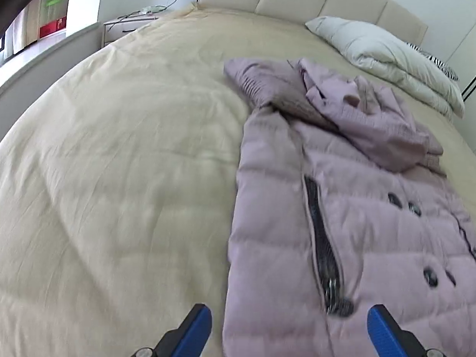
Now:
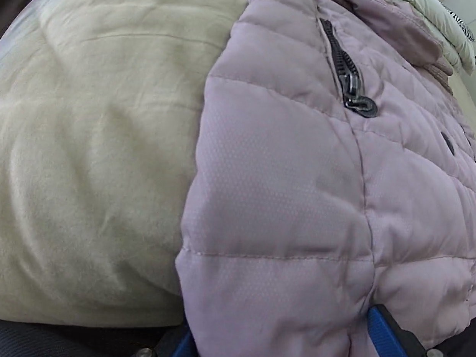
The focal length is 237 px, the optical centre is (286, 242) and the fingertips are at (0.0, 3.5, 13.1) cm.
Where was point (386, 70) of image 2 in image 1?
[369, 230]
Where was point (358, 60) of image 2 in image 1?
[339, 246]
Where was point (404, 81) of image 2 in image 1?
[388, 230]
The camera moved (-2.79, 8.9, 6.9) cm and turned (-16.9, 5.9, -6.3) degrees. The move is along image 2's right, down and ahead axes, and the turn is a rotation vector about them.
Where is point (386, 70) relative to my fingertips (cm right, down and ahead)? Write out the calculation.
In image 1: (369, 230)
Lens distortion: too large to triangulate
Estimated depth ≈ 15.2 cm
Right of the camera ≈ 8.7 cm
Down from the camera ≈ -14.9 cm
Offset = (right, down, depth) − fingertips = (8.7, -14.9, 15.2) − (0.0, 3.5, 13.1) = (8.7, -18.4, 2.1) cm
Between the fingers? no
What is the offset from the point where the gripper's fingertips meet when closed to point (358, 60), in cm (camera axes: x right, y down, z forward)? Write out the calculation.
In image 1: (339, 246)
Lens distortion: too large to triangulate
Estimated depth ≈ 13.1 cm
Right of the camera ≈ 5.3 cm
Down from the camera ≈ -13.5 cm
Offset = (right, down, depth) − fingertips = (5.3, -13.5, 13.1) − (0.0, 3.5, 13.1) = (5.3, -17.0, 0.0) cm
Between the fingers? no
